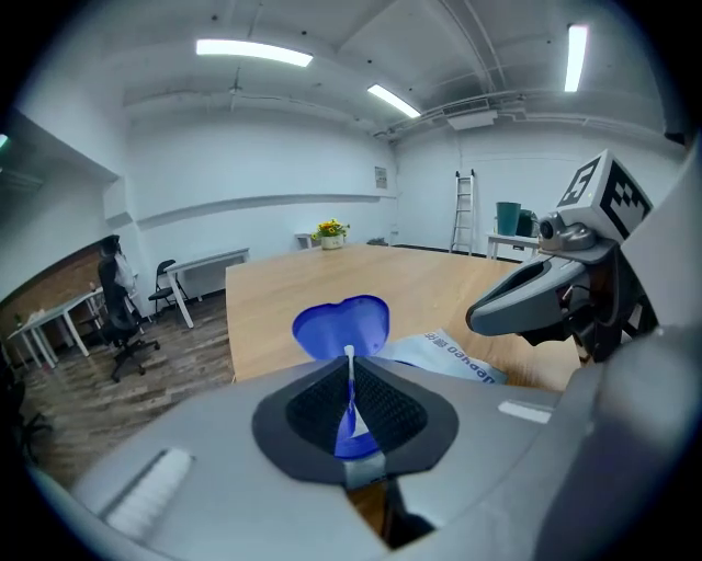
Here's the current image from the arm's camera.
Along the viewing direction, how far away is the point at [224, 169]? Use cm. No need to be exact. Number only.
190
How far into the scene is the point at [396, 156], counting from the camera? Use cm. No need to be exact. Number only.
392
Seen from the camera, which is farther off, the point at [373, 174] or the point at [295, 201]?
point at [373, 174]
what depth is the point at [204, 232] at
Use cm. No need to be exact. Number only.
203
Report the depth value at the point at [485, 195]. Use cm. No need to be exact. Number only.
265
how far the point at [292, 228] from the point at [204, 232]
Use cm. No need to be exact. Number only.
148
At what distance from the camera does the point at [292, 228] appear? Use cm. No need to be exact. Number only.
290
